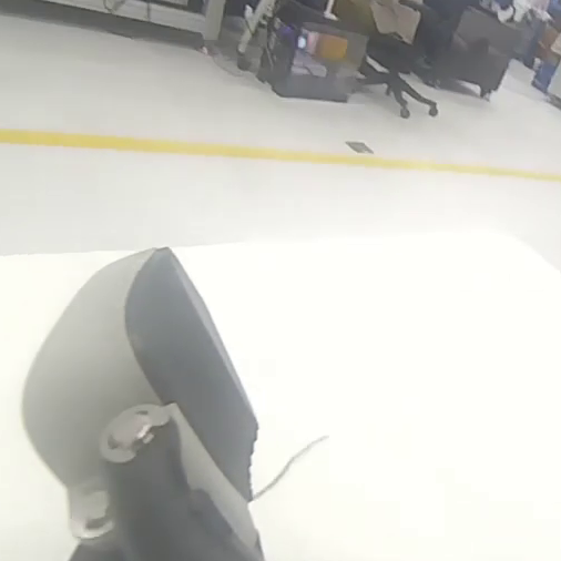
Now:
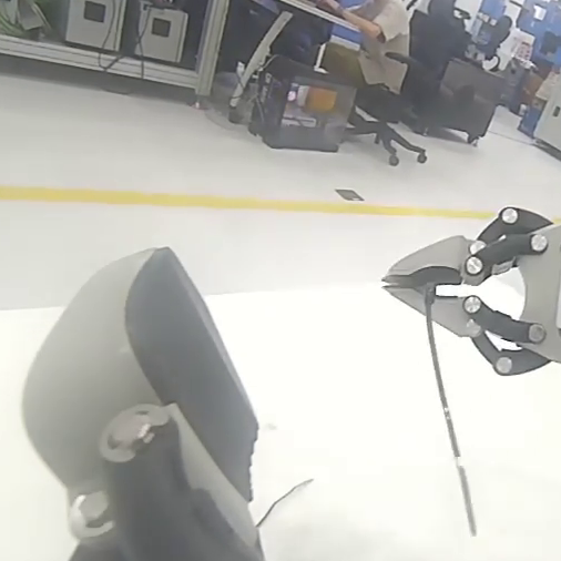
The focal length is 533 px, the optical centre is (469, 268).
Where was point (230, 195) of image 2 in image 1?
[238, 144]
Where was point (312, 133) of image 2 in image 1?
[321, 82]
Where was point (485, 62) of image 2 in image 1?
[500, 12]
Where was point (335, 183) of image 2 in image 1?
[344, 134]
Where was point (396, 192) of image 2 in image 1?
[406, 145]
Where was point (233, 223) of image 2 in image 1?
[242, 173]
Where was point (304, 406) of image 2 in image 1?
[320, 360]
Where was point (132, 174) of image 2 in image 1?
[140, 121]
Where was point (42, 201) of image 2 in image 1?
[50, 146]
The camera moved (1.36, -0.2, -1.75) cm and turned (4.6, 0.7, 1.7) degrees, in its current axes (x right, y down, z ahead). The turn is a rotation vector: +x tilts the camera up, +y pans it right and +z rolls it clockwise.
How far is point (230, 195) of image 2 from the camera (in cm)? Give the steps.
Match in image 1: (238, 144)
Lens distortion: small
Without the rotation = (238, 144) rotated by (-4.6, -0.7, -1.7) degrees = (231, 195)
Parallax in x = 231 − 230 = 1 px, too small to triangulate
Estimated depth ≈ 219.1 cm
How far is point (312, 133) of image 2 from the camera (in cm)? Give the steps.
Match in image 1: (321, 82)
Lens distortion: small
Without the rotation = (321, 82) rotated by (-4.6, -0.7, -1.7) degrees = (313, 133)
Parallax in x = 313 − 312 = 1 px, too small to triangulate
Estimated depth ≈ 304.2 cm
